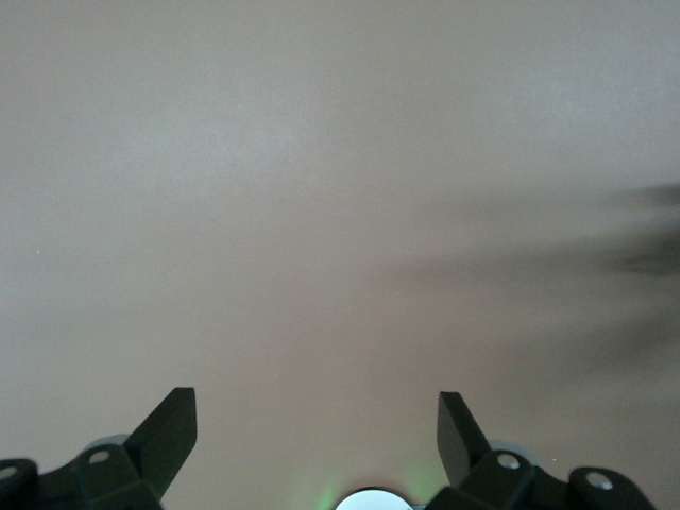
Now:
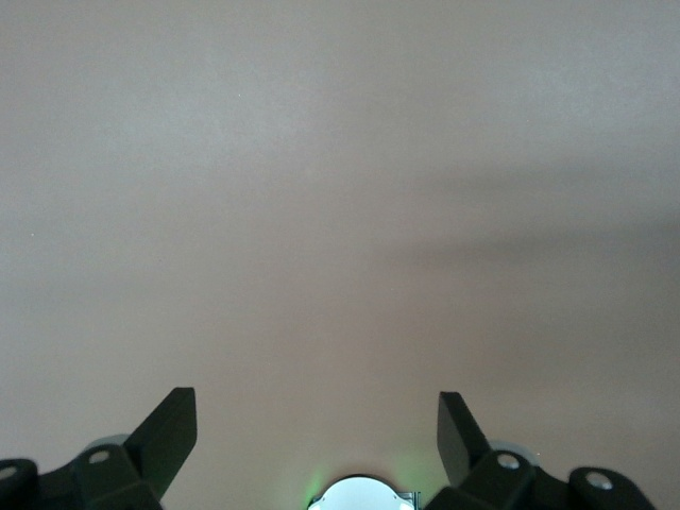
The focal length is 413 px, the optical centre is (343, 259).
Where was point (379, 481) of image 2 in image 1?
[392, 494]
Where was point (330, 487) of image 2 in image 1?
[343, 500]
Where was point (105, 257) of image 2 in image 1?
[110, 271]
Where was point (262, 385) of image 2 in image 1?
[270, 396]
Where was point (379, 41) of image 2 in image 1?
[375, 50]
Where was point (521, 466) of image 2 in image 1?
on the gripper
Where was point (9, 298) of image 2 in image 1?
[14, 316]
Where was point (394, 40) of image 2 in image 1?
[389, 48]
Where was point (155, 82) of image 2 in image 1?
[157, 97]
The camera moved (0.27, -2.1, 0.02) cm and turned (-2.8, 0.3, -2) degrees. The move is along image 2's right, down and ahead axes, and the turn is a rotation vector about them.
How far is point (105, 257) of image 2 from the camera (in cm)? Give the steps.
Match in image 1: (110, 271)
Lens distortion: small
Without the rotation = (110, 271) rotated by (2.8, -0.3, 2) degrees = (107, 243)
Shift in y = 243 − 257 = -14 px
Pixels from centre = 243 − 259 = -16 px
Depth = (focal length × move down − pixels from centre × move ahead) / shift = (413 × (-2.1) − (-16) × 0.02) / (-14) = (-867.3 − (-0.32)) / (-14) = -866.98 / (-14) = 61.9 cm
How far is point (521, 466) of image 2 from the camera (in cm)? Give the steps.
Match in image 1: it moves with the camera, so can't triangulate
Depth ≈ 10.1 cm
